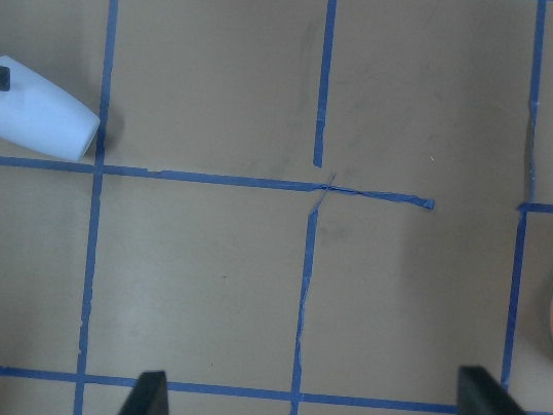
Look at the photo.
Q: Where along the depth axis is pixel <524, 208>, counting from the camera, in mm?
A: 539 mm
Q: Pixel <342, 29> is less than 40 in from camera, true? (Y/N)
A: Y
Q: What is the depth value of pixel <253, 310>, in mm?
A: 535 mm
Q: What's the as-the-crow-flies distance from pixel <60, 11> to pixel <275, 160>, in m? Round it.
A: 0.29 m
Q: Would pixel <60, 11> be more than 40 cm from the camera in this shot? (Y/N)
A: Y
